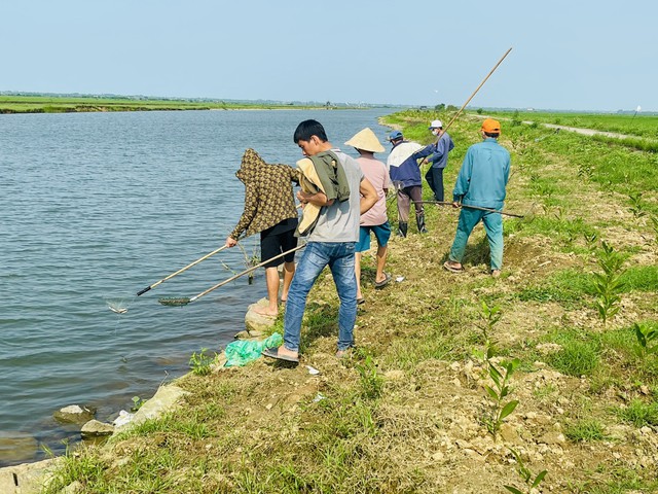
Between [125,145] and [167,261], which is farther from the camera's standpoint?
[125,145]

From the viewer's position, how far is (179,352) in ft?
27.6

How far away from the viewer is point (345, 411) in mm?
4617

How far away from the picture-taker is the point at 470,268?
348 inches

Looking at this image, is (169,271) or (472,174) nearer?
(472,174)

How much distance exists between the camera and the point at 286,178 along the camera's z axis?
718 cm

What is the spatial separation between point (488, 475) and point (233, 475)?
1907mm

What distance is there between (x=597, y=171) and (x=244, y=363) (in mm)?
13230

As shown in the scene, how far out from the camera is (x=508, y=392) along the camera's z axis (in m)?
4.85

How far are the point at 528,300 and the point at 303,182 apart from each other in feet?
11.9

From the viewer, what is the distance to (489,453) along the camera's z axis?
4156 mm

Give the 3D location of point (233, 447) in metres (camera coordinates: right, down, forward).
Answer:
(-0.80, 1.67, 4.42)

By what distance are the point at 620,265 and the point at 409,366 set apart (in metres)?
3.69

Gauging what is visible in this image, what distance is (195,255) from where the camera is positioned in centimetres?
1370

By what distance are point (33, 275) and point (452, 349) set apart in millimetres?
10164

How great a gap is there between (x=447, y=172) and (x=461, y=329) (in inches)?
608

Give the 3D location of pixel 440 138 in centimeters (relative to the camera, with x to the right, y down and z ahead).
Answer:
(251, -244, 1191)

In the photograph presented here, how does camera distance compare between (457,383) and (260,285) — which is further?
(260,285)

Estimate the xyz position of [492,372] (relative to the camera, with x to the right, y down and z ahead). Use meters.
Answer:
(1.40, 1.06, 4.50)

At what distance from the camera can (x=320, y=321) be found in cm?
717

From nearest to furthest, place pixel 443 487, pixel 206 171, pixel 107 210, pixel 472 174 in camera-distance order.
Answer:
pixel 443 487, pixel 472 174, pixel 107 210, pixel 206 171

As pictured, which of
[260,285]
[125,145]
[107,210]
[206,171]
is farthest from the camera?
[125,145]

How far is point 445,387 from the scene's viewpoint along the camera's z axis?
5.01 m
